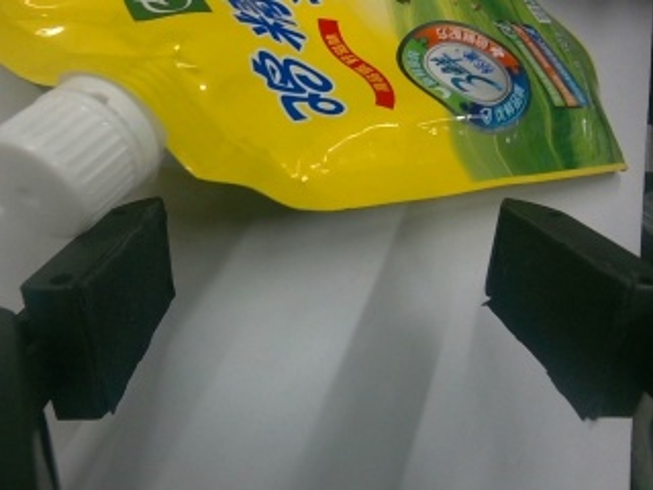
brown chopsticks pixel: no brown chopsticks in this image
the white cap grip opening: 2.2cm
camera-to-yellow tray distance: yellow tray not found
